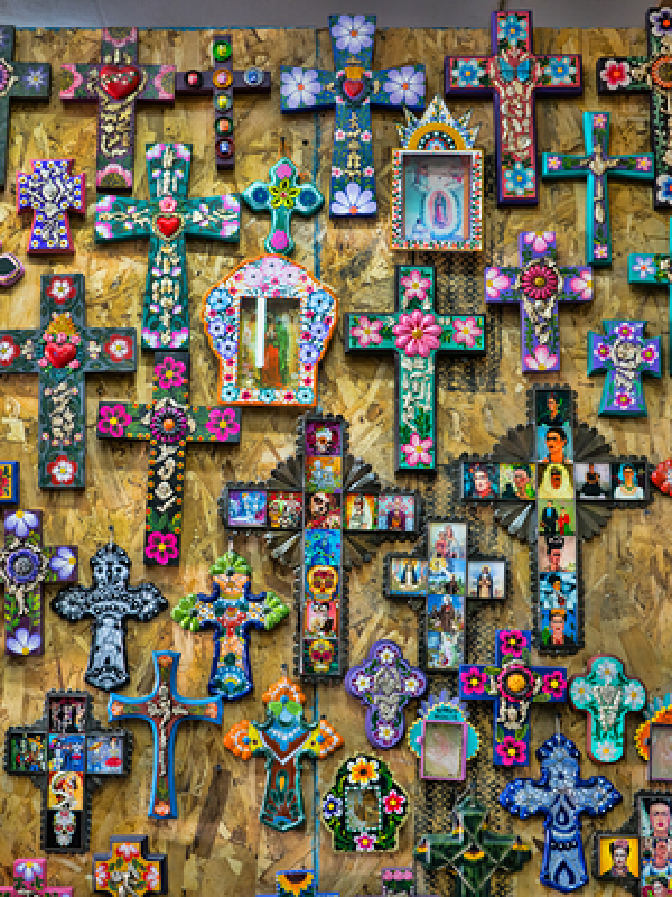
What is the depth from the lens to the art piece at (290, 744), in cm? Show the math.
Opposite edges: (341, 736), (260, 821)
Actual size parallel to the image plane ≈ 16.9 cm
Apparent size = √((341 − 260)² + (821 − 736)²) = 117 px
Focal length ≈ 1270 px
Distance = focal length × actual size ÷ apparent size = 1270 × 16.9 ÷ 117 = 183.4 cm
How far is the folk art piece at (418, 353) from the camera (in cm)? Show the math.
Opposite edges: (414, 265), (414, 470)
Actual size parallel to the image plane ≈ 30.3 cm
Apparent size = 470 − 265 = 205 px
Distance = focal length × actual size ÷ apparent size = 1270 × 30.3 ÷ 205 = 187.7 cm
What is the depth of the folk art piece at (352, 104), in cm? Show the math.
Opposite edges: (350, 15), (350, 217)
Actual size parallel to the image plane ≈ 29.7 cm
Apparent size = 217 − 15 = 202 px
Distance = focal length × actual size ÷ apparent size = 1270 × 29.7 ÷ 202 = 186.7 cm
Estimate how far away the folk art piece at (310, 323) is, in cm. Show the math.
Opposite edges: (269, 253), (269, 405)
Actual size parallel to the image plane ≈ 22.5 cm
Apparent size = 405 − 253 = 152 px
Distance = focal length × actual size ÷ apparent size = 1270 × 22.5 ÷ 152 = 188.0 cm
